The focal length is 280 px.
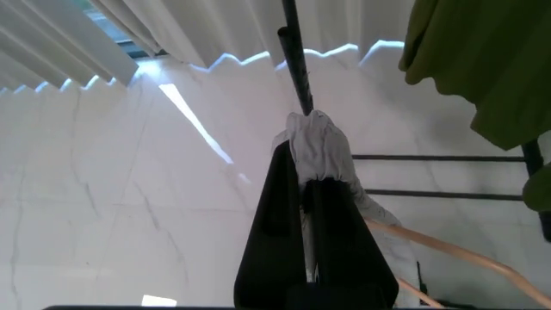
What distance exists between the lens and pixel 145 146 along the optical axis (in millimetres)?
1447

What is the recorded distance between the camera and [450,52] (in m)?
0.63

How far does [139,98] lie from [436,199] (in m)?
1.57

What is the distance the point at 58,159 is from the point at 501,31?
194.4 centimetres

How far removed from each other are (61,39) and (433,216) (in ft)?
6.22

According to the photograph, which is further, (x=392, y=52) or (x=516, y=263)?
(x=392, y=52)

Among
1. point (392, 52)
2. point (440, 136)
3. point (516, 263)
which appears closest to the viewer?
point (516, 263)

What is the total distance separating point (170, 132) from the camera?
144.7 cm

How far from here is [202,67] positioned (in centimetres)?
156.7

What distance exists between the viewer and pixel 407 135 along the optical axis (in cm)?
115.5

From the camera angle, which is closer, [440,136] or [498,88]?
[498,88]

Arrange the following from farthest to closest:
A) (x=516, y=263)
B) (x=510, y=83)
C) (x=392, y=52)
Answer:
(x=392, y=52) > (x=516, y=263) > (x=510, y=83)

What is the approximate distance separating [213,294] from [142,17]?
130.1 centimetres

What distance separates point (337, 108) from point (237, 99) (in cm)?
50.6

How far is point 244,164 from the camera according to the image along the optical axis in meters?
1.28

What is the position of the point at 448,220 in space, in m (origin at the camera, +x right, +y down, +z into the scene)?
(0.622, 0.229, 0.990)

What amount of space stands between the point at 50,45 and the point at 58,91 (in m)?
0.37

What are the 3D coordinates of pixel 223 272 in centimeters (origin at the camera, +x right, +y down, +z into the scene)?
(-20.0, 45.8, 109.9)

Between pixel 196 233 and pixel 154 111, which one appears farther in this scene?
pixel 154 111

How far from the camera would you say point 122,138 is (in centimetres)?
150.3

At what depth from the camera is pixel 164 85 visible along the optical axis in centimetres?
158.9

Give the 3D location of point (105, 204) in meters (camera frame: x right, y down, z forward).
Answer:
(-0.825, 0.234, 1.353)

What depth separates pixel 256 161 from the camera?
1.27 meters
